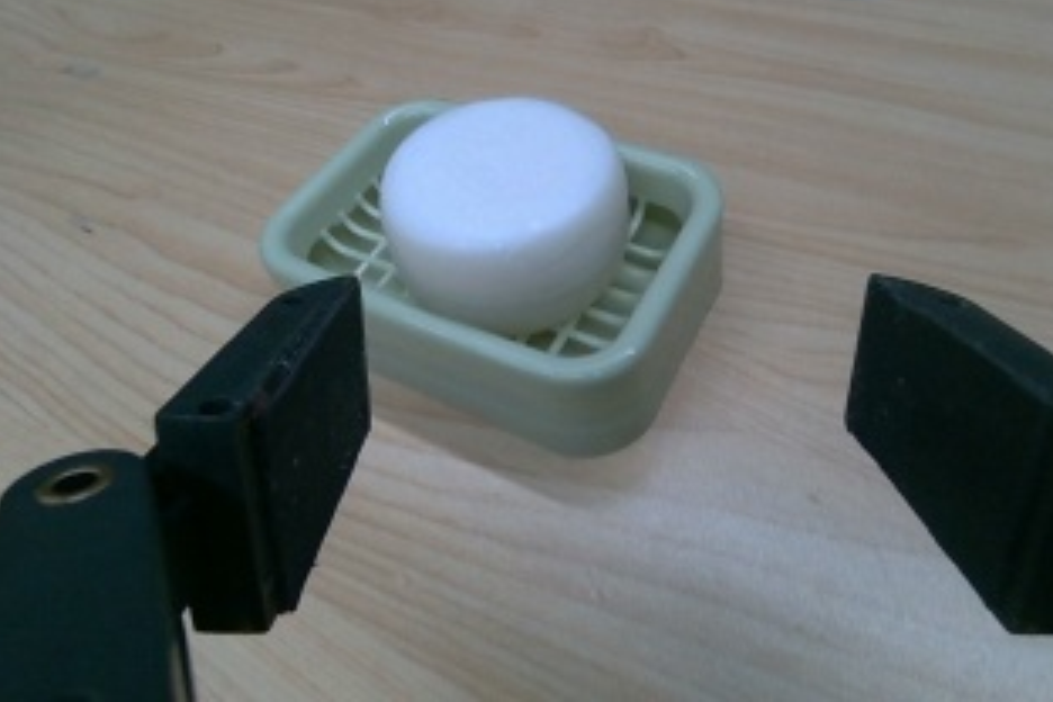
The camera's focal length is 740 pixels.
Image question: is the round white soap bar up or down from the pale green soap dish near x=568, y=386? Answer: up
Is the round white soap bar too wide for the fingers, given they open to 15 cm? Answer: no
